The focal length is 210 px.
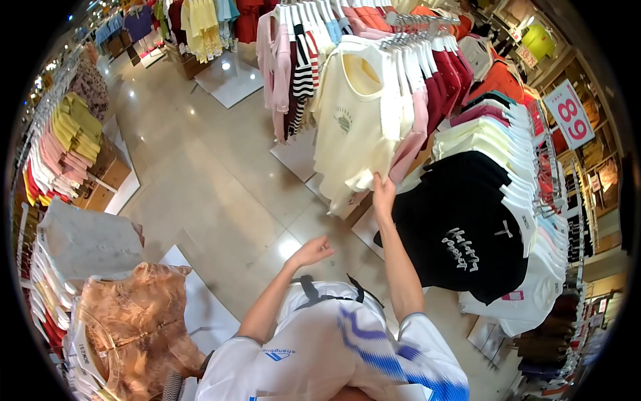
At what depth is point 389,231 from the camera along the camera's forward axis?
0.470 meters

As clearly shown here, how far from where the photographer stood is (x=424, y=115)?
0.435 m

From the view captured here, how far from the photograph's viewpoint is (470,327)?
152.7 centimetres

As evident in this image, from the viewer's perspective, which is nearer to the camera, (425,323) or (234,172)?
(425,323)

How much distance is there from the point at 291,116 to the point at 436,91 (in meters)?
0.521

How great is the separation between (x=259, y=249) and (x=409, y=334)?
1306mm

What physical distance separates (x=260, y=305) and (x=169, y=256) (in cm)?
139.1

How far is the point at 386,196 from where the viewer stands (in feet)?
1.619

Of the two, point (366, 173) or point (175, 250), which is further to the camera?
point (175, 250)

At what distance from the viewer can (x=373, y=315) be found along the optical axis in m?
0.411

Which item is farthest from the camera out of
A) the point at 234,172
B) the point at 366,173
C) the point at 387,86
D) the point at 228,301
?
the point at 234,172

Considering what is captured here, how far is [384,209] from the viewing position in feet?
1.587

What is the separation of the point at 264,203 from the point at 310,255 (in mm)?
1156

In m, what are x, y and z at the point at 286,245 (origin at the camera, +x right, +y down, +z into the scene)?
(-0.277, 0.294, 1.435)

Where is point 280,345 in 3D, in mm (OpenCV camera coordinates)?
(-72, 229, 268)

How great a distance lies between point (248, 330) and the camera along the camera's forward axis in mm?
373

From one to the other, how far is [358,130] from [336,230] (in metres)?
1.067

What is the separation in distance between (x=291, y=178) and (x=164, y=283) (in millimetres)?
1251

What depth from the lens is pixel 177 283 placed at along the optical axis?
0.601m

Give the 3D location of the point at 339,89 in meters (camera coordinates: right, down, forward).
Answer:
(0.047, -0.370, 0.586)

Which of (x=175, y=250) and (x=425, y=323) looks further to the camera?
(x=175, y=250)

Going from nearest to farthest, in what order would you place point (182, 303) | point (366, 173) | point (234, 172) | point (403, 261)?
1. point (403, 261)
2. point (366, 173)
3. point (182, 303)
4. point (234, 172)

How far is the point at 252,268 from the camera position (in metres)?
1.378
